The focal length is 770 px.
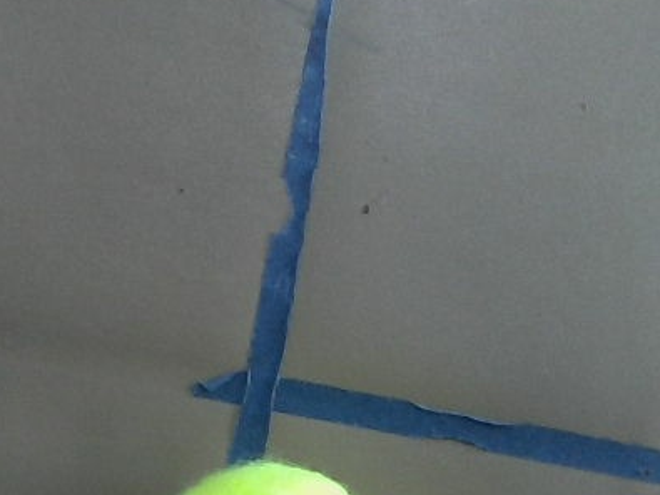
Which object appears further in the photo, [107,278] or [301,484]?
[107,278]

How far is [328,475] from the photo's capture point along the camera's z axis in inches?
8.81

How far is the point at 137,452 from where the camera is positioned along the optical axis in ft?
0.717

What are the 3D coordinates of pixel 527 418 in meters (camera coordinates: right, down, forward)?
(0.057, 0.050, 0.232)

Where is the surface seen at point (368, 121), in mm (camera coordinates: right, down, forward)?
(12, -38, 235)

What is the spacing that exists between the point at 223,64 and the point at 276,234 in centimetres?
5.5

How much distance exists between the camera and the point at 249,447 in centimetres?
22.2

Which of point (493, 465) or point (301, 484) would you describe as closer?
point (301, 484)

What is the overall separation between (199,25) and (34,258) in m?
0.086

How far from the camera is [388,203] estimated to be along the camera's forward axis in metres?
0.233

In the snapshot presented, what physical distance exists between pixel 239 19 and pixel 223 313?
0.090 meters

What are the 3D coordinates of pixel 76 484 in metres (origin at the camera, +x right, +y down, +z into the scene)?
(-0.072, 0.067, 0.216)

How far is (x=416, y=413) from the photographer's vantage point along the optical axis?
228 mm

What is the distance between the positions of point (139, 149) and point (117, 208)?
0.019 m

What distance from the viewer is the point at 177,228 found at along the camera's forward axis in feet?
0.741

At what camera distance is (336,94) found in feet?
0.770

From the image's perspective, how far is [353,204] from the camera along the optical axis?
23.2 centimetres

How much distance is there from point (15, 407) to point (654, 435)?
7.29 inches

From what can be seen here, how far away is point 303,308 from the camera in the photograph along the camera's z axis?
228 millimetres

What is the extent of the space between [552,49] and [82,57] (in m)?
0.144

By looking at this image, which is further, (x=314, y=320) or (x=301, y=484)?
(x=314, y=320)
